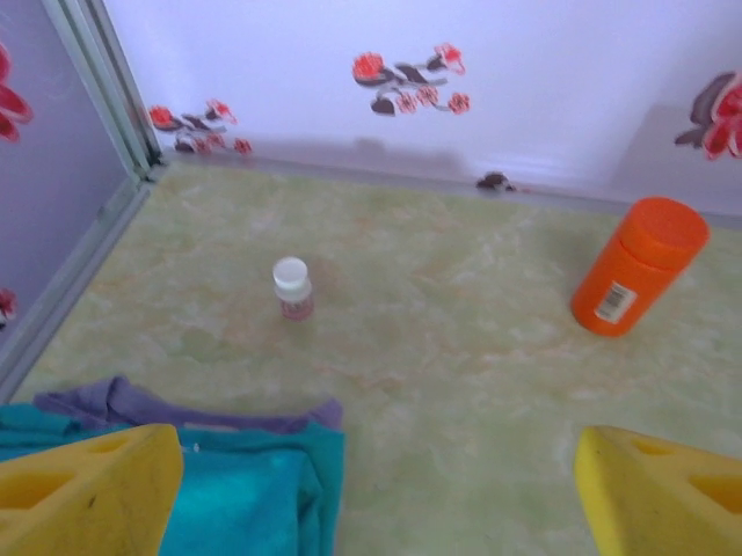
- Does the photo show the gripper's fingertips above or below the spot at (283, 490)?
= Above.
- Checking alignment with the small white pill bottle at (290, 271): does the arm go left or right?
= left
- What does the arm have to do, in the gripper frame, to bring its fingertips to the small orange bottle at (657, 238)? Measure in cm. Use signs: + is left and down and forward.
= -18.0, 4.7, 20.2
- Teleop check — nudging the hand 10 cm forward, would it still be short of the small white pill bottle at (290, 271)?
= Yes.
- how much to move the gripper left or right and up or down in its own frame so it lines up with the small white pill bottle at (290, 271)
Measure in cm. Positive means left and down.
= 6.5, 8.9
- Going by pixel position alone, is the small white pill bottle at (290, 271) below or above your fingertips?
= Above.
